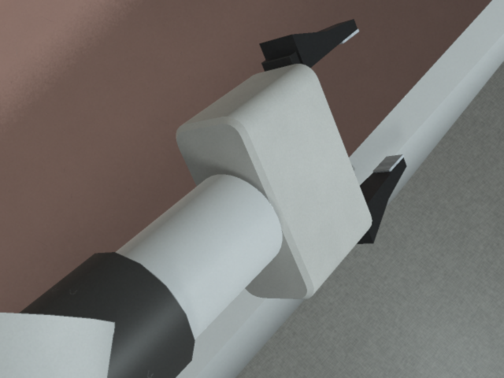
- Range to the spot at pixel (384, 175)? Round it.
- Looks like 41 centimeters.
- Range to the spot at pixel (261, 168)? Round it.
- It's 31 centimeters away.
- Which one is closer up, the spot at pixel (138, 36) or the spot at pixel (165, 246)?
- The spot at pixel (165, 246) is in front.
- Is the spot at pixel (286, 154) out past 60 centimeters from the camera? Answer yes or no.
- No
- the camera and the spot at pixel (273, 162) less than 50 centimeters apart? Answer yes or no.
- Yes
